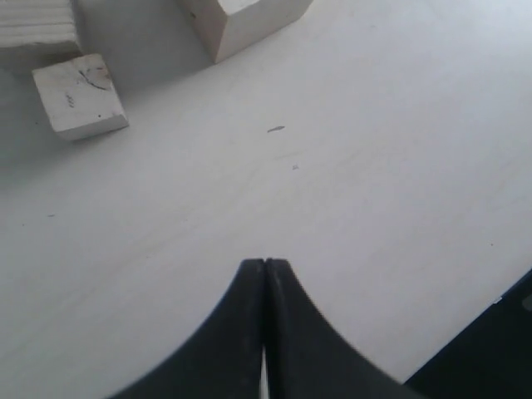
1. What distance separates the small cube at column 81, row 104 from the camera?
A. 16 cm B. 37 cm C. 11 cm D. 24 cm
D.
2. the small cube at column 81, row 104, width
A. 4 cm B. 2 cm C. 1 cm
A.
